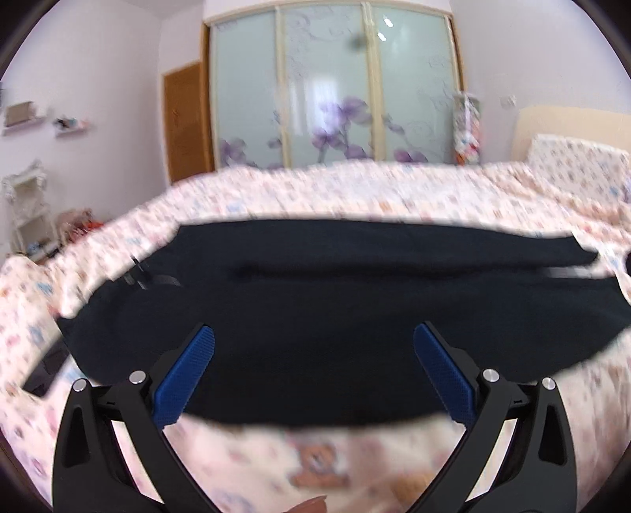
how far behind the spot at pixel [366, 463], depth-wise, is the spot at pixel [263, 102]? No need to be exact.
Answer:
6 feet
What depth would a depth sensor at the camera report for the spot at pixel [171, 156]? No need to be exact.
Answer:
9 feet
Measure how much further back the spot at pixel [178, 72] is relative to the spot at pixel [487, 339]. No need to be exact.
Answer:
6 feet
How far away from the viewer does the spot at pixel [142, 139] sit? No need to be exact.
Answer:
7 feet
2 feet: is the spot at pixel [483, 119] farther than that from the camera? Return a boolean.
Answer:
true
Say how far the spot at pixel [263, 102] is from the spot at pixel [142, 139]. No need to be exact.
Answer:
6 feet
